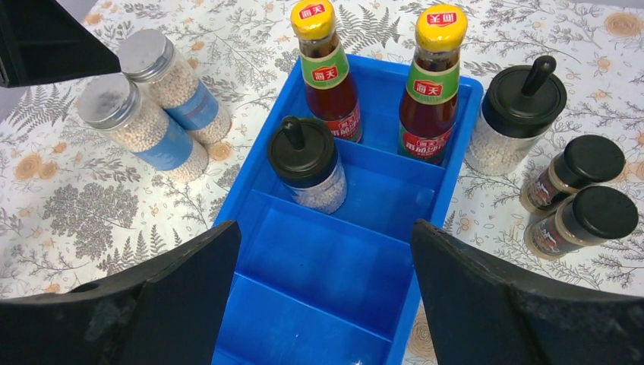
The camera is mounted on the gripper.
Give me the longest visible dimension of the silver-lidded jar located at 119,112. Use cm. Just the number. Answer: 15.6
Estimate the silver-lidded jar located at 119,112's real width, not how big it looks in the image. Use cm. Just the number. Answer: 5.5
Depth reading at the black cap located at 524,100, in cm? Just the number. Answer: 27.6
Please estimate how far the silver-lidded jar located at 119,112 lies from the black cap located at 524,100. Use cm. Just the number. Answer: 36.2
